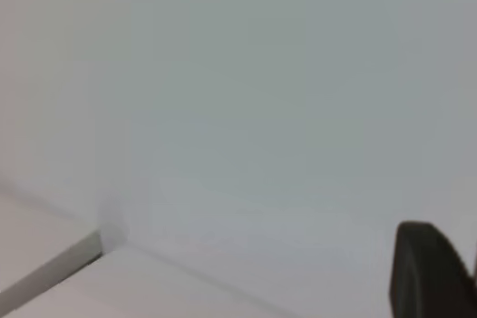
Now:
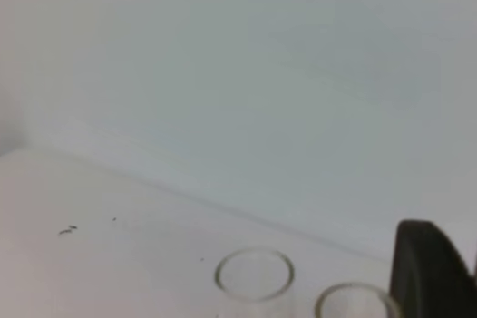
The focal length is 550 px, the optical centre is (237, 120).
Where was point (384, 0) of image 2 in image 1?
[387, 176]
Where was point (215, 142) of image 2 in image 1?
[270, 258]
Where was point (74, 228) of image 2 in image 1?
out of view
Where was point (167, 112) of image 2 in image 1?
[233, 231]
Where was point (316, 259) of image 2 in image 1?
out of view
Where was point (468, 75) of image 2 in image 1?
[451, 236]
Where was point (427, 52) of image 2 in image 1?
[421, 215]
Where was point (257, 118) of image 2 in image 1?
[301, 244]
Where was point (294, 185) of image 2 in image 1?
[332, 298]
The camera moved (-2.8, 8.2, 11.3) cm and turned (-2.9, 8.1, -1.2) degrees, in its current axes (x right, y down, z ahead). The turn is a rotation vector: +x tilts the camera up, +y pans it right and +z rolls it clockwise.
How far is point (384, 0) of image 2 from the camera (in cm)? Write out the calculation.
In image 1: (387, 176)
Lens distortion: small
Without the rotation = (387, 176) rotated by (2.9, -8.1, 1.2) degrees = (305, 149)
Shift in y = 149 − 0 = 149 px
Pixels from centre = 149 − 120 = 29 px
Depth = (focal length × move down − pixels from centre × move ahead) / shift = (550 × 8.2 − 29 × 11.3) / 149 = (4510 − 327.7) / 149 = 4182.3 / 149 = 28.1 cm
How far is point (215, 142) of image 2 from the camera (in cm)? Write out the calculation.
In image 1: (270, 258)
Lens distortion: small
Without the rotation = (270, 258) rotated by (2.9, -8.1, 1.2) degrees = (190, 229)
Shift in y = 229 − 142 = 87 px
Pixels from centre = 229 − 120 = 109 px
Depth = (focal length × move down − pixels from centre × move ahead) / shift = (550 × 8.2 − 109 × 11.3) / 87 = (4510 − 1231.7) / 87 = 3278.3 / 87 = 37.7 cm
